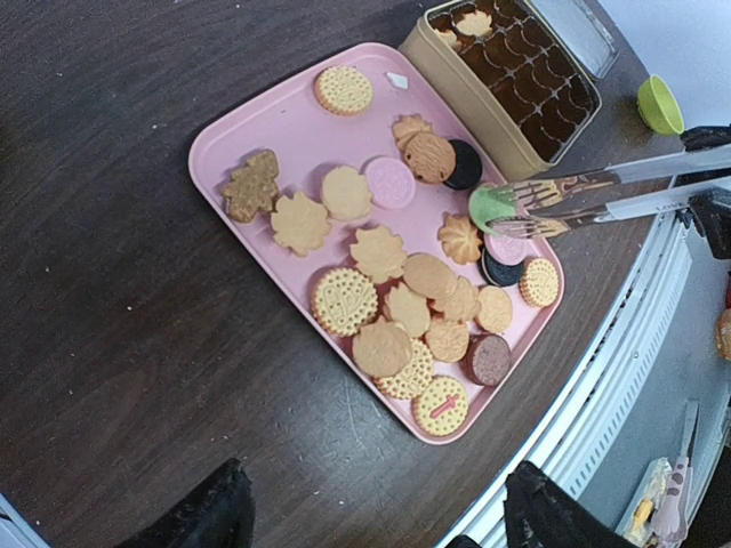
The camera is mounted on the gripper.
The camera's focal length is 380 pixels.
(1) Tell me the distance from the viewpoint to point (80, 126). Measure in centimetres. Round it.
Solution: 22cm.
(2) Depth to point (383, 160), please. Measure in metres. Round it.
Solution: 0.30m.
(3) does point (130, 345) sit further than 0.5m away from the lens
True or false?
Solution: False.
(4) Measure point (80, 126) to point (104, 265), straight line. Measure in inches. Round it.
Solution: 4in.
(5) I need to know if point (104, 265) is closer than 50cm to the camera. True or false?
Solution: True.
